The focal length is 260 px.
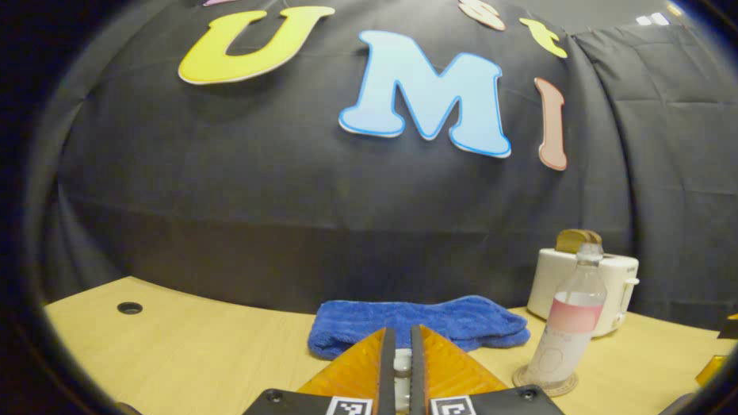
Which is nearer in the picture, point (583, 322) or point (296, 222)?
point (583, 322)

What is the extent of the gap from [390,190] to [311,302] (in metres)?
0.290

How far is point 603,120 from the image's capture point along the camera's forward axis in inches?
20.82

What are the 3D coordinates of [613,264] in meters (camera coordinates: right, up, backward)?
(0.400, -0.105, -0.260)

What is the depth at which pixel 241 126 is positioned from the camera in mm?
435

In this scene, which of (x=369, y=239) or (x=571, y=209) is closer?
(x=369, y=239)

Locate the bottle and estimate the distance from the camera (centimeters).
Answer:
(567,318), 17.1 centimeters

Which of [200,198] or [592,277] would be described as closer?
[592,277]

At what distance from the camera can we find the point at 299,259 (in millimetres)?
449

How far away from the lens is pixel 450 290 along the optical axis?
1.589ft

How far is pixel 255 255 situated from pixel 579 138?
0.950m

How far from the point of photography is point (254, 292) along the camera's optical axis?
1.447ft

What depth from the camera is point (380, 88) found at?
47.7cm

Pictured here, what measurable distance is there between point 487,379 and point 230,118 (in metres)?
0.564

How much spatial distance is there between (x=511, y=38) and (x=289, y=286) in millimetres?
1020

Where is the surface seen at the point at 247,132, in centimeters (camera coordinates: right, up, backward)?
(-24.1, 16.7, -43.7)

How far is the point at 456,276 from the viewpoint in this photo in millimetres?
486

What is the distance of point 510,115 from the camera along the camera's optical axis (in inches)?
20.64
